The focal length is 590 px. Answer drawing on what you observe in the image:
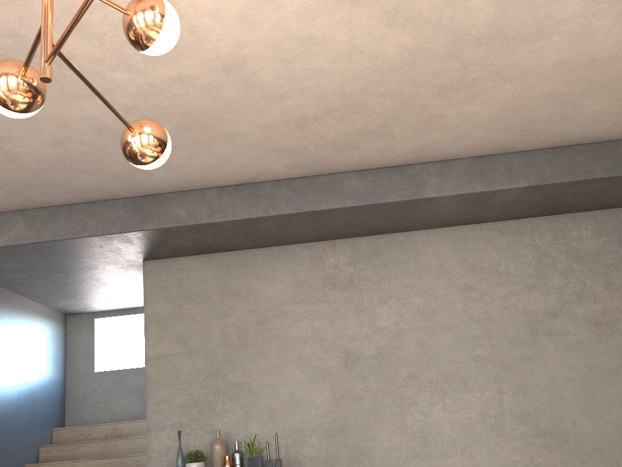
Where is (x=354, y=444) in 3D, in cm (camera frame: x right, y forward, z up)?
(36, 472, -173)

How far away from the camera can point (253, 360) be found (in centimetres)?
500

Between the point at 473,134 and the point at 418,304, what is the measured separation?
153cm

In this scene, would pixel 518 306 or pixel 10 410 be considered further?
pixel 10 410

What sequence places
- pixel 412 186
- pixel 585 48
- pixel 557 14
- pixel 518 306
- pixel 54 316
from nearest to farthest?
1. pixel 557 14
2. pixel 585 48
3. pixel 412 186
4. pixel 518 306
5. pixel 54 316

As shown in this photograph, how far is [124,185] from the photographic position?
15.0 ft

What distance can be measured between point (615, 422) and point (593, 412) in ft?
0.58

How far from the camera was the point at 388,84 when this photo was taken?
3656 millimetres

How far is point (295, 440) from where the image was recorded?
187 inches

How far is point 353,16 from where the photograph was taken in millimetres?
3071

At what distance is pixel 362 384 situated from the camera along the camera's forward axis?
4.88 metres

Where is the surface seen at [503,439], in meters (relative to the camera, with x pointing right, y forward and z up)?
(1.57, 4.67, -1.67)

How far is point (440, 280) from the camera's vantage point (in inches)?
202

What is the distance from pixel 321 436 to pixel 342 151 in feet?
7.57

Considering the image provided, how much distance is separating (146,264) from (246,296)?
0.98m

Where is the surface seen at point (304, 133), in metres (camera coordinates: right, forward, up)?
(-0.05, 4.10, 0.68)

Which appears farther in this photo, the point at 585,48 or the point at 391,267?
the point at 391,267

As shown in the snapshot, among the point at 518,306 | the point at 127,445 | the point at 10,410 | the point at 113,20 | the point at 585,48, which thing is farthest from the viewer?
the point at 127,445

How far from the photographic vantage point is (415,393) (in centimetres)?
483

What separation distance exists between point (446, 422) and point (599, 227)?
7.17 ft

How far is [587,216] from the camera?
526 centimetres

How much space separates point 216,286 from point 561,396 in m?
3.06

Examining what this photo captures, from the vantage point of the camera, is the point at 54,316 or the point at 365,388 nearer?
the point at 365,388
